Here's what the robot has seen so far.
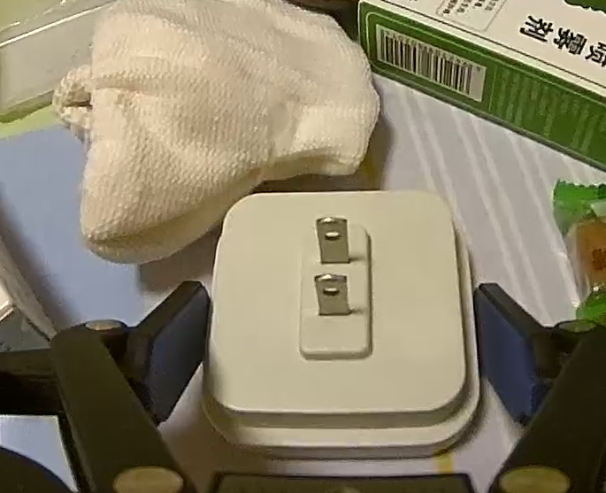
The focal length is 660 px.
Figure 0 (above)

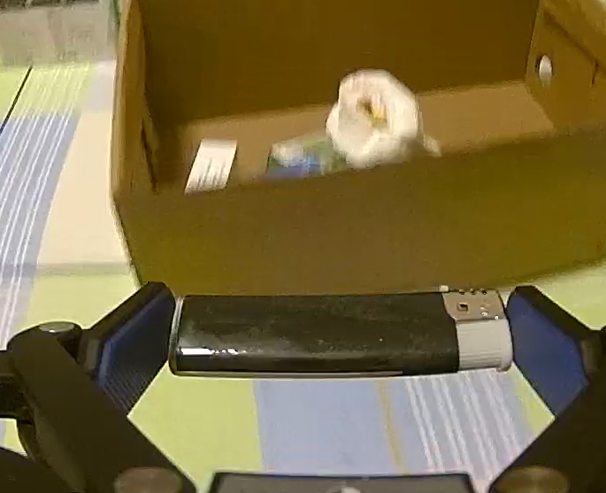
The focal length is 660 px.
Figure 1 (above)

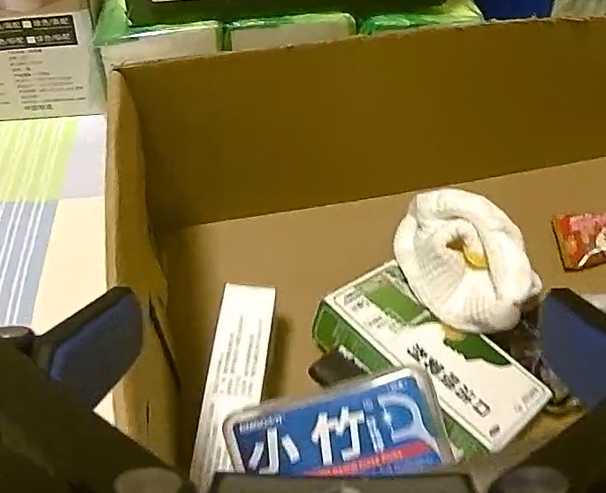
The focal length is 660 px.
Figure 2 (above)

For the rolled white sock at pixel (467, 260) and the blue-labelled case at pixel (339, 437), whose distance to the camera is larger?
The rolled white sock.
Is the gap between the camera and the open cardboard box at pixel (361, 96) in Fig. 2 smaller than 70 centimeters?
Yes.
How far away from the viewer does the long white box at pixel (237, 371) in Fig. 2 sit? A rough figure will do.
31 centimeters.
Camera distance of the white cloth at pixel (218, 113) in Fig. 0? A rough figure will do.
16 centimeters.
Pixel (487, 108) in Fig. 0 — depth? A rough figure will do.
19 centimeters.
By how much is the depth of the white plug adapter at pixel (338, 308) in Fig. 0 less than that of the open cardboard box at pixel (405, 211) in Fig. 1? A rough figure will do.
20 centimeters.
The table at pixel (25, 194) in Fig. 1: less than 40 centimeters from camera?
No.
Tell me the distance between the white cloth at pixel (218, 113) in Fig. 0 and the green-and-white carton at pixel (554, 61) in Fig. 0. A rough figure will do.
9 centimeters.
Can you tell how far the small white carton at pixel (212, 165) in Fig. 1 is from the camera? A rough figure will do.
44 centimeters.
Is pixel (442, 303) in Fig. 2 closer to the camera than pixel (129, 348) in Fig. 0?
No.
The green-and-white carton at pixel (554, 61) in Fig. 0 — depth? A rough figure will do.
17 centimeters.
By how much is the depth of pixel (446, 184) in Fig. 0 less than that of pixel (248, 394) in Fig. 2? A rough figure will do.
11 centimeters.
